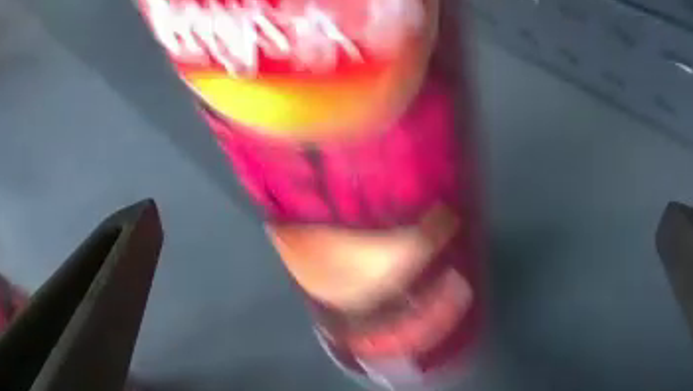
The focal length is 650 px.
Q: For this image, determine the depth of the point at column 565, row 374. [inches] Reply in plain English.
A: The depth of the point at column 565, row 374 is 8.6 in.
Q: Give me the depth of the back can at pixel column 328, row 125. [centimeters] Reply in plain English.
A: Relative to the camera, the back can at pixel column 328, row 125 sits at a depth of 11.8 cm.
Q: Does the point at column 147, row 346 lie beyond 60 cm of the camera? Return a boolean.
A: False
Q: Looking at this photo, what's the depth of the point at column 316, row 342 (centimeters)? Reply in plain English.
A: In this image, the depth of the point at column 316, row 342 is roughly 24.5 cm.
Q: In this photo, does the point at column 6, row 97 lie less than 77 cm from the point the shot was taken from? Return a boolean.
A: True
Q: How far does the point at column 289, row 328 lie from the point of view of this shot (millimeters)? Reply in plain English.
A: Seen from the camera, the point at column 289, row 328 lies at a depth of 251 mm.
